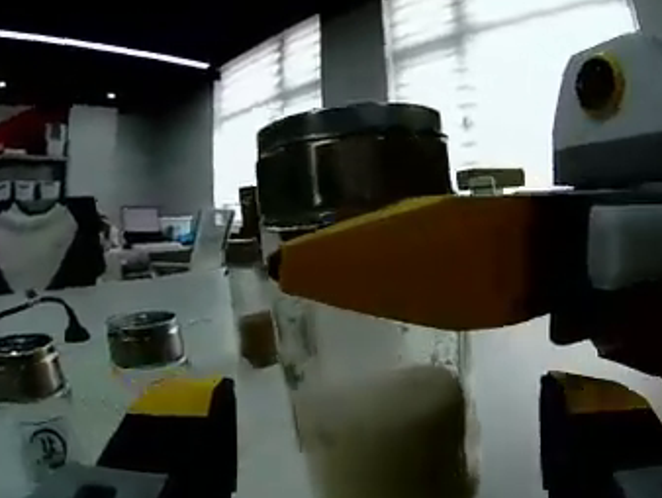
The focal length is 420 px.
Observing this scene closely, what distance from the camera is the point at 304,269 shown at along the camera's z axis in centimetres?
7.3

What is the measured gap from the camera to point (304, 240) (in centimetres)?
7.2

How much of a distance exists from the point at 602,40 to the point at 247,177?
3200 millimetres

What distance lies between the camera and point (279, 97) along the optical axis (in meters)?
3.51

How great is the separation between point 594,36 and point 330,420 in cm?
249.0

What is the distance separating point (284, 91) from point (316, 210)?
12.016ft

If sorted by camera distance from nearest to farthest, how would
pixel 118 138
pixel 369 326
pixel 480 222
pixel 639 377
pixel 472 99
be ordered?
pixel 480 222
pixel 369 326
pixel 639 377
pixel 472 99
pixel 118 138

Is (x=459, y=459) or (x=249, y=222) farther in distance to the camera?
(x=249, y=222)

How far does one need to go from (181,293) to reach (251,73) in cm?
347.6

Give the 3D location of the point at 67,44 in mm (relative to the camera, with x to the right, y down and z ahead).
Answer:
(-2404, -1655, 2748)

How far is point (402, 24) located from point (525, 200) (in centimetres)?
300.0

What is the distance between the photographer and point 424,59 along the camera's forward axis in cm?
250.1

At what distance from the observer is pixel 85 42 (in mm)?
2825

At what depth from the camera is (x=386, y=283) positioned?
0.238ft

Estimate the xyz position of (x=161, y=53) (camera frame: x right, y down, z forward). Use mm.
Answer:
(-1643, -1733, 3303)

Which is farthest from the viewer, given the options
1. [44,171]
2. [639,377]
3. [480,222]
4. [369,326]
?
[44,171]

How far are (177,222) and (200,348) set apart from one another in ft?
10.63

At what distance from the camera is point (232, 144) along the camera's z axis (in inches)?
159.14

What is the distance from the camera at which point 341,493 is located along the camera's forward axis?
0.10m

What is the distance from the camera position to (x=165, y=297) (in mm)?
819

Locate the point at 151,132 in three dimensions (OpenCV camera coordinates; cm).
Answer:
(-249.6, -149.9, 510.5)

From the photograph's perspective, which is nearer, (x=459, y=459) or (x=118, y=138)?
(x=459, y=459)

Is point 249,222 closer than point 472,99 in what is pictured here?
Yes
